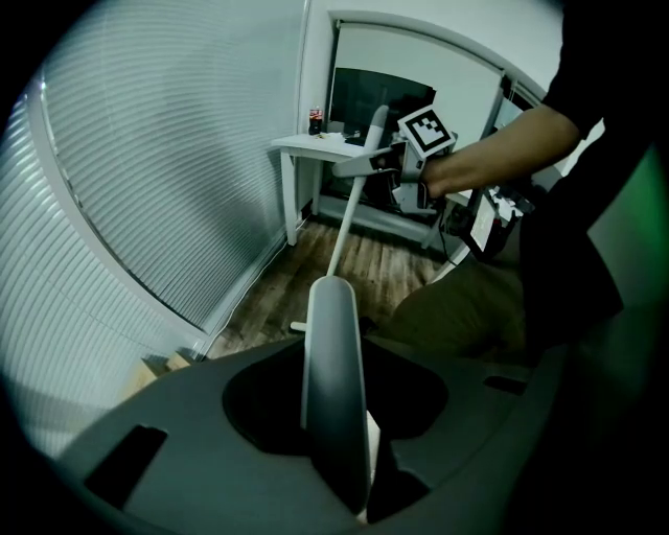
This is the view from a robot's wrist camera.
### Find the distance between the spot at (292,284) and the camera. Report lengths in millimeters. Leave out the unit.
981

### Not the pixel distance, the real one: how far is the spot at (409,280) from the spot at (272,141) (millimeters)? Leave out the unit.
1250

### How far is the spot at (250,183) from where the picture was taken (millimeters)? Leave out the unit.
699

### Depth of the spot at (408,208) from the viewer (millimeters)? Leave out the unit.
229

